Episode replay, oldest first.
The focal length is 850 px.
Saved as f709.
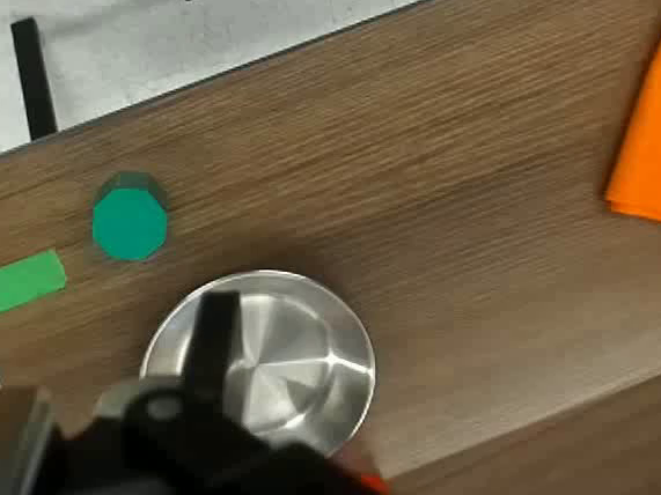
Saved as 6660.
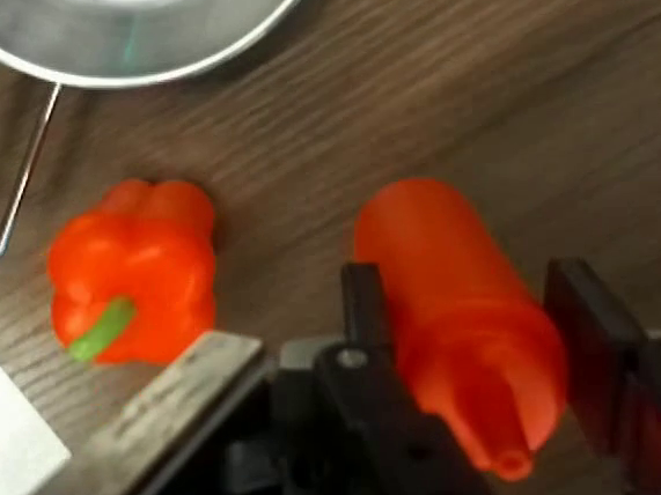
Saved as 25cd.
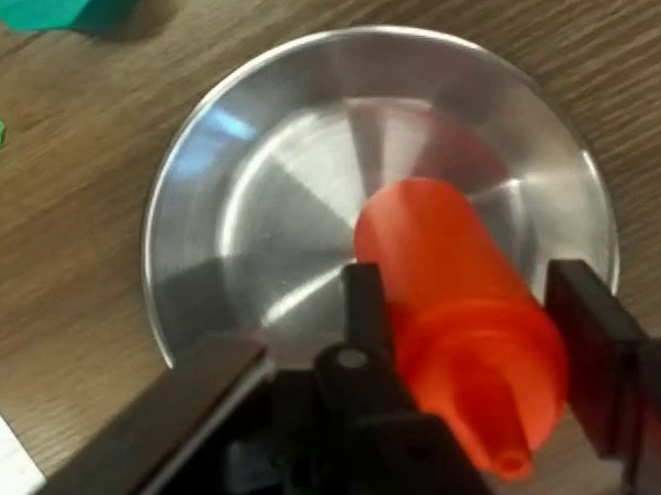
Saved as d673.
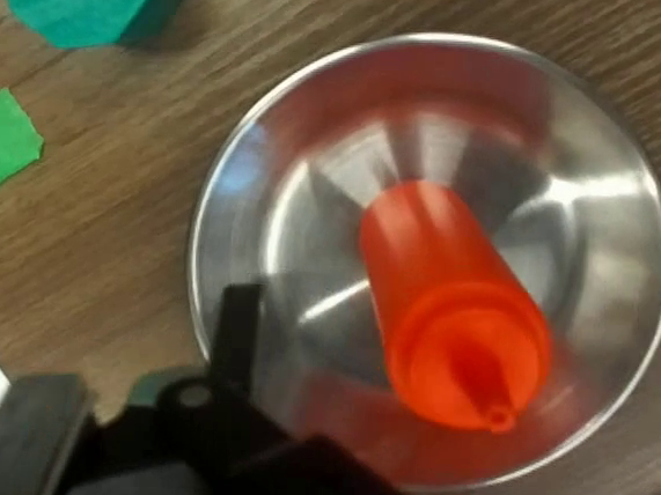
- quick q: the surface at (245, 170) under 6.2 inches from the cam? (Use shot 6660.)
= no
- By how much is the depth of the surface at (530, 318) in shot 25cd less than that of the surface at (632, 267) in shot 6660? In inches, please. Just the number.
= 6.0
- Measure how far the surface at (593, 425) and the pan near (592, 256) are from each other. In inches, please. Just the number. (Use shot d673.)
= 2.0
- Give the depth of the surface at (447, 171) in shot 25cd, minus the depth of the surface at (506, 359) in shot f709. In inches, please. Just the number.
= -11.5
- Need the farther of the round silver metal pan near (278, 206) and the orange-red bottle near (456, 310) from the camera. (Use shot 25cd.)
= round silver metal pan
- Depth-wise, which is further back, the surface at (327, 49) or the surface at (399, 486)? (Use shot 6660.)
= surface at (327, 49)
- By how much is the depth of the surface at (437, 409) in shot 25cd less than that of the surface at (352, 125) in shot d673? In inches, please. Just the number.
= 5.4
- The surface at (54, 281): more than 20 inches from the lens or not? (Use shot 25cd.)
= no
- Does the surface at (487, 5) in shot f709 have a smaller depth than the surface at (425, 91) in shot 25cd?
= no
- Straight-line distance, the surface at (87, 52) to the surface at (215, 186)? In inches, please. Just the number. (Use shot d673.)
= 2.4
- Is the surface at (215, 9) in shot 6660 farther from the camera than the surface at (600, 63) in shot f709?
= no
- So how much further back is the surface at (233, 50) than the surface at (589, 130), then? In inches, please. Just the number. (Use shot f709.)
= 24.9
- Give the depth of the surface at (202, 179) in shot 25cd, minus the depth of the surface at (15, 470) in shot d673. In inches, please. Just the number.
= 6.2
